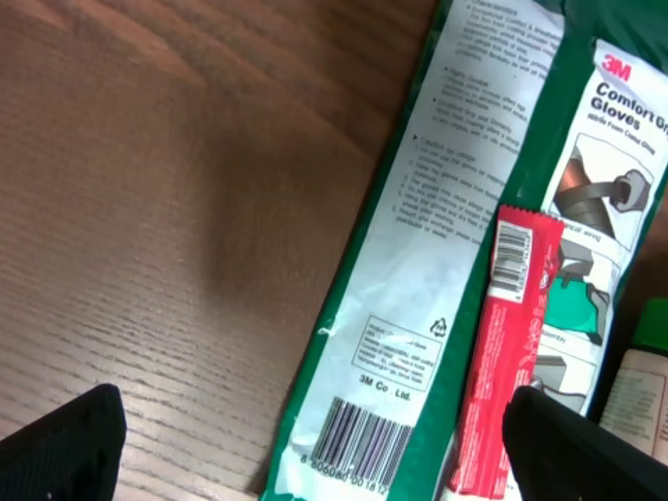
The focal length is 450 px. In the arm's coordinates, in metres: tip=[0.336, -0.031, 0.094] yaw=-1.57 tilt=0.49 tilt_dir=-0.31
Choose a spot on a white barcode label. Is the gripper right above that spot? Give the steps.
White barcode label: at (512, 235)
Going straight down, the gripper lands at: (270, 328)
Gap right in the image ≈ 0.102 m
Gap up in the image ≈ 0.041 m
Image right, in the arm's axes = (cos(yaw), sin(yaw)) = (cos(-1.57), sin(-1.57)) = (0.001, -1.000)
Image up, in the arm's axes = (-sin(yaw), cos(yaw)) = (1.000, 0.001)
Move = gap right × image right + gap up × image up = 0.102 × (0.001, -1.000) + 0.041 × (1.000, 0.001) = (0.041, -0.102) m
Target = tip + move = (0.336, -0.031) + (0.041, -0.102) = (0.377, -0.133) m
Length of the move = √(0.041² + (-0.102)²) = 0.110 m
Lined up (within 0.02 m)? 0.110 ≥ 0.02, so no
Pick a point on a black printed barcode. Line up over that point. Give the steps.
Black printed barcode: at (361, 444)
Going straight down, the gripper lands at: (270, 328)
Gap right in the image ≈ 0.038 m
Gap up in the image ≈ -0.048 m
Image right, in the arm's axes = (cos(yaw), sin(yaw)) = (cos(-1.57), sin(-1.57)) = (0.001, -1.000)
Image up, in the arm's axes = (-sin(yaw), cos(yaw)) = (1.000, 0.001)
Move = gap right × image right + gap up × image up = 0.038 × (0.001, -1.000) + (-0.048) × (1.000, 0.001) = (-0.048, -0.038) m
Target = tip + move = (0.336, -0.031) + (-0.048, -0.038) = (0.288, -0.069) m
Length of the move = √((-0.048)² + (-0.038)²) = 0.061 m
Already lined up (within 0.02 m)? 0.061 ≥ 0.02, so no
